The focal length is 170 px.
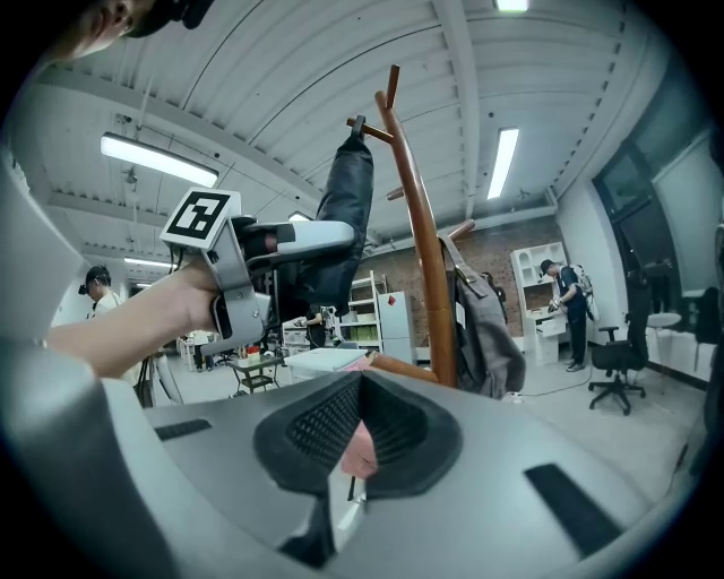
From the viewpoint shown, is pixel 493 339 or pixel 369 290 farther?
pixel 369 290

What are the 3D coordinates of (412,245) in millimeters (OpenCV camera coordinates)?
(968, -820, 3205)

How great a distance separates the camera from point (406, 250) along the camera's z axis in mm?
3402

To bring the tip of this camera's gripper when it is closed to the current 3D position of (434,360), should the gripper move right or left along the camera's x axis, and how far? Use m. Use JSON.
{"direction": "right", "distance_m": 0.091}

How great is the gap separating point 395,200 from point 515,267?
2.274 metres

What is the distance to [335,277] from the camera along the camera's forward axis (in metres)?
0.163

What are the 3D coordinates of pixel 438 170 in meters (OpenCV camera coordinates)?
(0.937, -1.461, 1.765)

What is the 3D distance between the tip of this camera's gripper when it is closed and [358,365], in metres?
1.192

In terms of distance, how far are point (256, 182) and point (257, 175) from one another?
0.244 m

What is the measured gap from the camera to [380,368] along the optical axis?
0.537ft

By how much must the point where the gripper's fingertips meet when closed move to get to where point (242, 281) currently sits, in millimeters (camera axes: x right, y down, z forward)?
(-87, -58, 10)

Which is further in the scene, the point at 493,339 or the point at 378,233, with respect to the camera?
the point at 378,233

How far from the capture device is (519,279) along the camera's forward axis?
2.180 m

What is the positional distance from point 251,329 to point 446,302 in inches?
7.78

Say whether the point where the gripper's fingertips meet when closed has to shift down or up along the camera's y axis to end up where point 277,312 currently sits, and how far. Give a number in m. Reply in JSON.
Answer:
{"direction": "up", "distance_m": 0.026}

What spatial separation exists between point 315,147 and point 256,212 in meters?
1.362

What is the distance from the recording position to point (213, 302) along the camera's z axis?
0.116 m

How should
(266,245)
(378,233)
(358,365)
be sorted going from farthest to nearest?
(378,233) → (358,365) → (266,245)

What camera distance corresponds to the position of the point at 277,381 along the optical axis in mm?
2499

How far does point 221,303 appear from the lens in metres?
0.120

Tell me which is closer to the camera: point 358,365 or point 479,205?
point 358,365

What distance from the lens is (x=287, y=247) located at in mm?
136

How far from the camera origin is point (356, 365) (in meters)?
1.183

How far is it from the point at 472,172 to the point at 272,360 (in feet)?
11.906

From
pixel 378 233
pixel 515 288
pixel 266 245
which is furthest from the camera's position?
pixel 378 233

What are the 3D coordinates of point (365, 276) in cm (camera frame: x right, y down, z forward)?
(7.2, -25.6, 381.5)

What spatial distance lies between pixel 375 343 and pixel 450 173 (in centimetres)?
290.8
